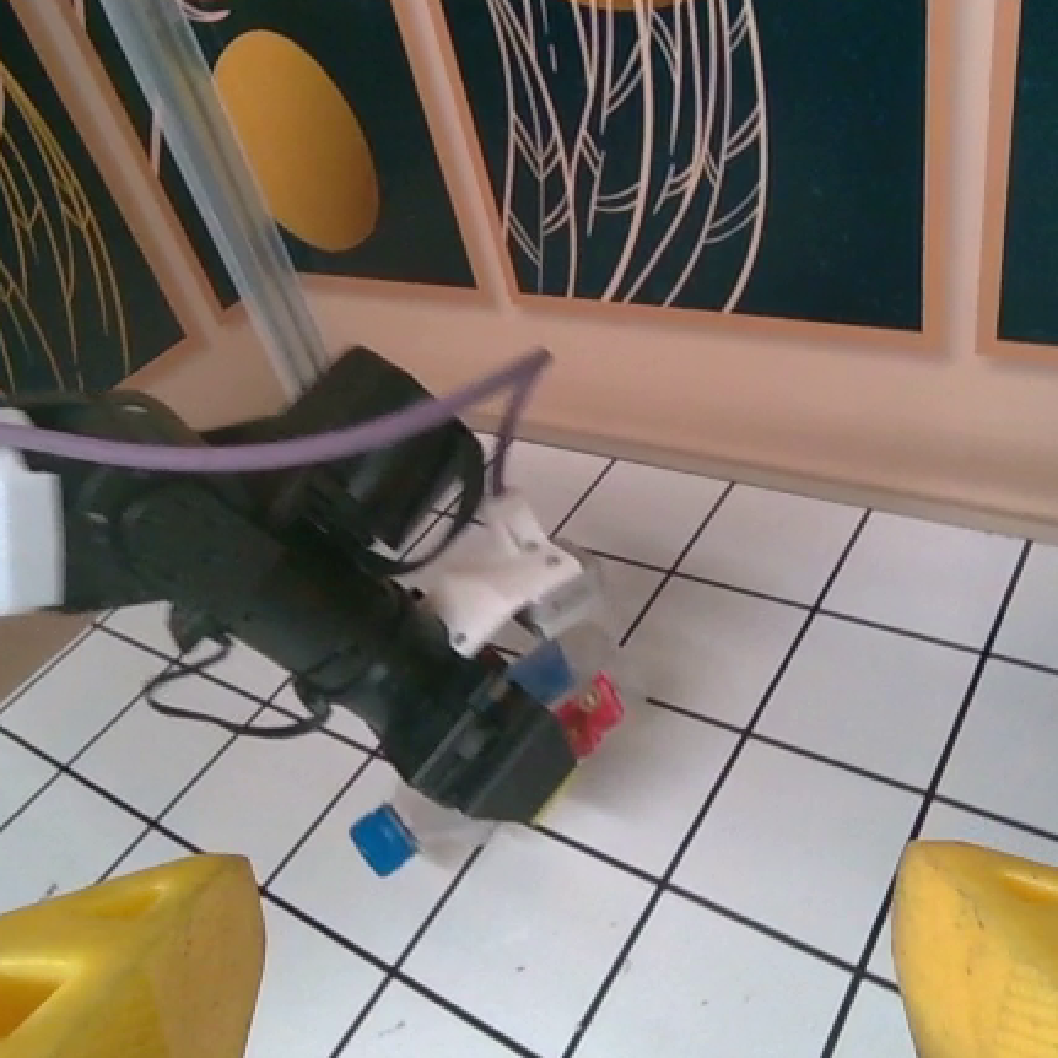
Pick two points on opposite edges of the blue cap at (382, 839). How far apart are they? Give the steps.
Actual size ≈ 3.0 cm
Edge pixels: (363, 815), (403, 865)
Size in pixels = √((403 - 363)² + (865 - 815)²) = 64 px
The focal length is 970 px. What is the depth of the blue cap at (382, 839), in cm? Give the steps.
Depth = focal length × actual size / size in pixels = 970 × 3.0 / 64 = 45.5 cm
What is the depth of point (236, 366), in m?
0.901
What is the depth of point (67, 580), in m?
0.313
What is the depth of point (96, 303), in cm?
78.2
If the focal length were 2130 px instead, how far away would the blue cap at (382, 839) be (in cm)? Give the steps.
Depth = focal length × actual size / size in pixels = 2130 × 3.0 / 64 = 99.8 cm
